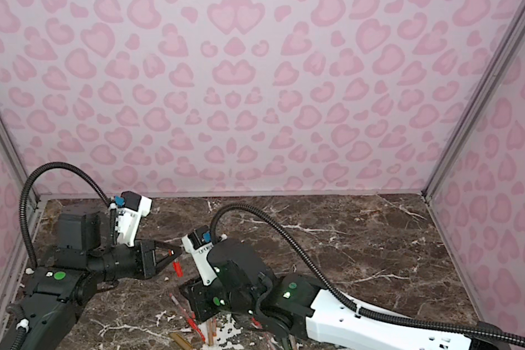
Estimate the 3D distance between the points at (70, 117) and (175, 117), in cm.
26.8
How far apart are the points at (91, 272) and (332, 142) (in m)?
0.793
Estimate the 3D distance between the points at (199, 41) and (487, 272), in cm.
89.3
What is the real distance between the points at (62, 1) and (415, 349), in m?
0.901
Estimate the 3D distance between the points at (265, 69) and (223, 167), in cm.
30.5
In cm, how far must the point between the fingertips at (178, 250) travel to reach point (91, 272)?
19.6
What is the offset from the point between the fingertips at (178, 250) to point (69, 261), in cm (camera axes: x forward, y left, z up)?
-15.2, 14.9, -1.0
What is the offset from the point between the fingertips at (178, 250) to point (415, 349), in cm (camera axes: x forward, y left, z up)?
-29.7, -28.9, -9.7
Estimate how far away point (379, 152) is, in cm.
116.1
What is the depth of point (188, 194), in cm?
124.9
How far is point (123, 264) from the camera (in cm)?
67.2
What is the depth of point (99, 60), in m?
0.956
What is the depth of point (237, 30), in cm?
91.6
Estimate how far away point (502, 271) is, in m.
0.991
